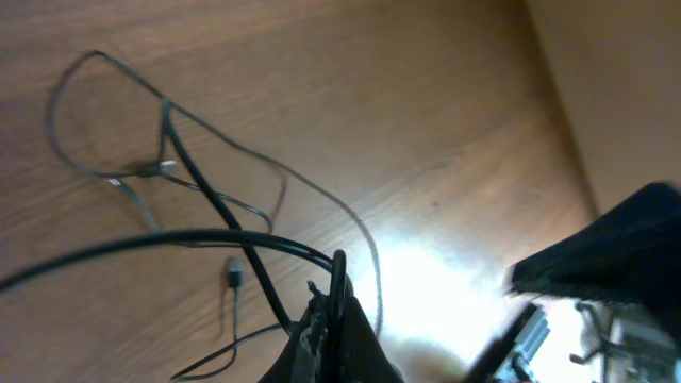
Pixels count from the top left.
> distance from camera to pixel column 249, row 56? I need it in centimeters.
Around 40.4 cm.
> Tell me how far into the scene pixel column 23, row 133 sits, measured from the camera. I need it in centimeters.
It's 29.2 cm away.
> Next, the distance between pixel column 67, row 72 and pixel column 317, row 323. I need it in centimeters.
Around 36.8 cm, point to point.
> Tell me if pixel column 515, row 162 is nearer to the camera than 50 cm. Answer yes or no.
No
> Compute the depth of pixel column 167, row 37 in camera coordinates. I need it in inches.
Close to 14.2 in.
